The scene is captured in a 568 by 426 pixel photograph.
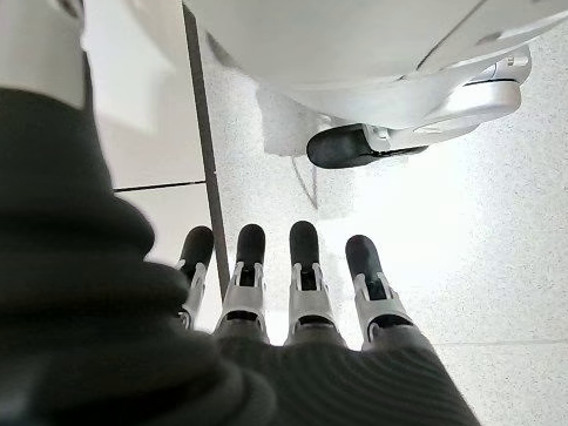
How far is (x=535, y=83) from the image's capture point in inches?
20.91

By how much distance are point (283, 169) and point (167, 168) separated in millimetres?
203

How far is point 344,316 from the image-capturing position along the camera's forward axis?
60.0cm

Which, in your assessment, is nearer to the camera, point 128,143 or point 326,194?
point 128,143

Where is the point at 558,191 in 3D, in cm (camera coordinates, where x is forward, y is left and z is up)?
(53.9, -37.6, 3.3)

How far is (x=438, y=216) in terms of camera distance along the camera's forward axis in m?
0.56

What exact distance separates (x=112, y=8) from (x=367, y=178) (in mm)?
414

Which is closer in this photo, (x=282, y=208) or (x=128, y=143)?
(x=128, y=143)

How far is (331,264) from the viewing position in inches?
23.44

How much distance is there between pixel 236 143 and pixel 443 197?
33.2 cm

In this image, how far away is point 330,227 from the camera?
592mm

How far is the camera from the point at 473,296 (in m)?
0.57

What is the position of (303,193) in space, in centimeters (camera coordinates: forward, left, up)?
(59.5, -3.1, 3.3)

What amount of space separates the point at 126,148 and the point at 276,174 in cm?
27.0

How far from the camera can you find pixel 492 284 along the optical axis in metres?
0.56

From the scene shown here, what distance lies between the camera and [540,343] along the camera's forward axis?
1.831ft

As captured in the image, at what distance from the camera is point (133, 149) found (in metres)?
0.39

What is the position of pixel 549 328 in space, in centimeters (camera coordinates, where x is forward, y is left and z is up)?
(55.5, -35.8, -15.1)

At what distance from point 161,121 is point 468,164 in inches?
17.30

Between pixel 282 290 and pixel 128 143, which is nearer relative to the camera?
pixel 128 143

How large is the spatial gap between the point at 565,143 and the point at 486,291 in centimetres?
23.3
